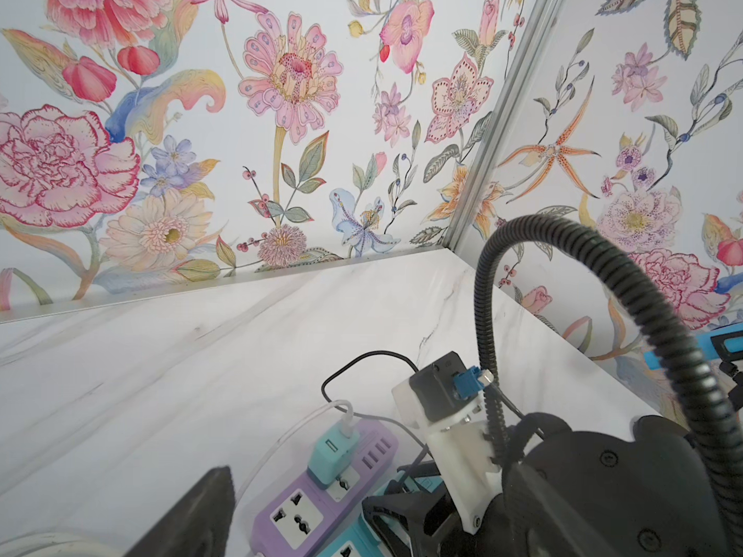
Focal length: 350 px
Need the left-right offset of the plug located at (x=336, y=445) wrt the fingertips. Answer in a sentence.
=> The sideways correction needed to align the end effector with the plug located at (x=336, y=445) is 31 mm left.
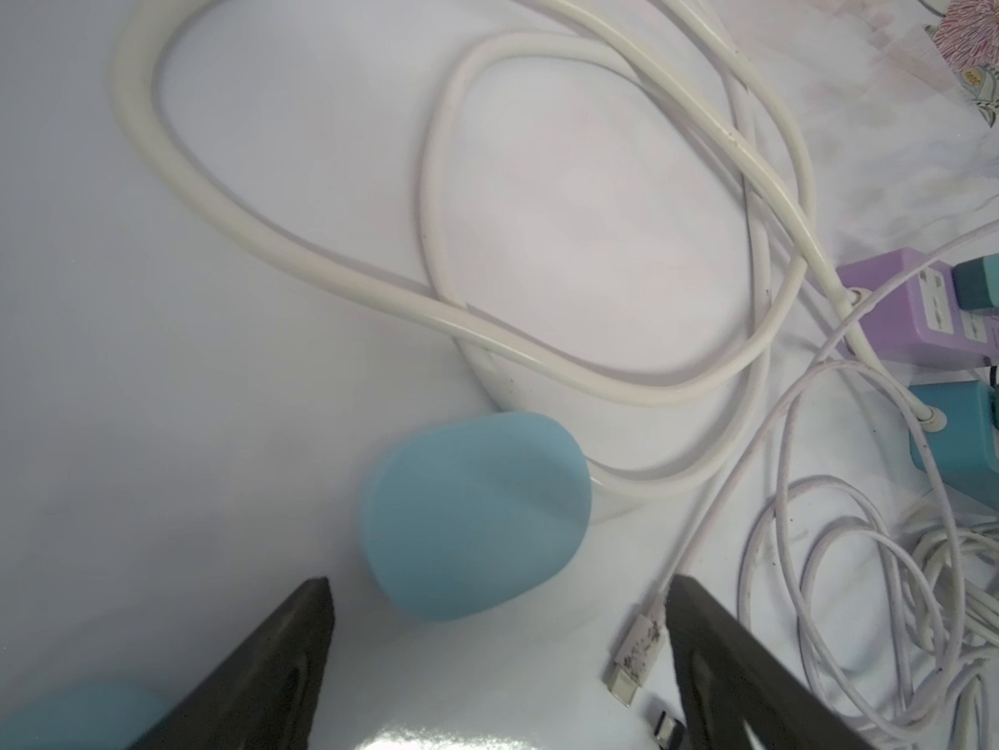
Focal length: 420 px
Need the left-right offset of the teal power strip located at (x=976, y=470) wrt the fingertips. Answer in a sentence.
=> The sideways correction needed to align the end effector with the teal power strip located at (x=976, y=470) is 261 mm right.
